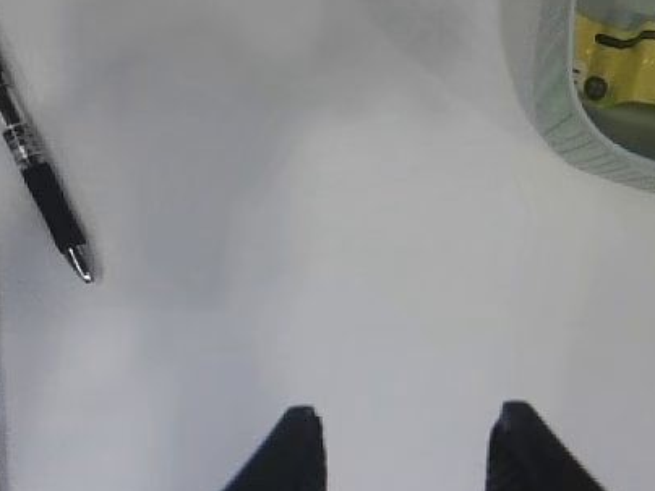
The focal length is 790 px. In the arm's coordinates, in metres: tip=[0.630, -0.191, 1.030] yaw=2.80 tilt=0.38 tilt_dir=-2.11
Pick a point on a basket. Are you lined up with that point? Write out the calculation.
Basket: pixel (537, 65)
Where the gripper would land: (351, 291)
Offset right in the image: about 0.078 m
Offset up in the image: about 0.097 m
Image right, in the arm's axes = (cos(yaw), sin(yaw)) = (cos(2.80), sin(2.80)) = (-0.942, 0.335)
Image up, in the arm's axes = (-sin(yaw), cos(yaw)) = (-0.335, -0.942)
Move = offset right * image right + offset up * image up = 0.078 * (-0.942, 0.335) + 0.097 * (-0.335, -0.942) = (-0.106, -0.065) m
Target = tip + move = (0.630, -0.191) + (-0.106, -0.065) = (0.524, -0.256) m
Length of the move = sqrt((-0.106)^2 + (-0.065)^2) = 0.124 m
Lined up (within 0.02 m)? 0.124 >= 0.02, so no
